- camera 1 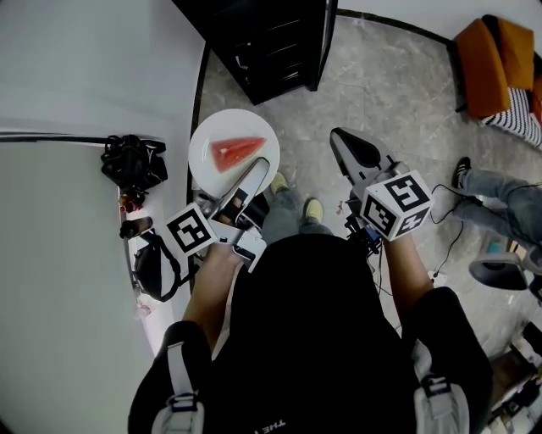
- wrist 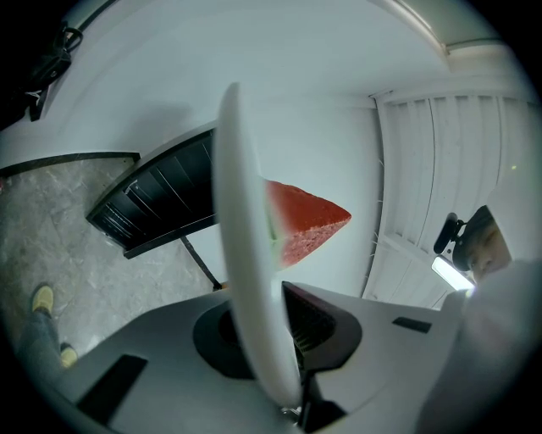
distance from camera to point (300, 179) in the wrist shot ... 1.27 meters.
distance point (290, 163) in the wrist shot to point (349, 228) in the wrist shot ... 1.22 meters.
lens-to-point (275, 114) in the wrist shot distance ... 0.98 meters.
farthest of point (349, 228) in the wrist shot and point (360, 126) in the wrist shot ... Point (349, 228) in the wrist shot.
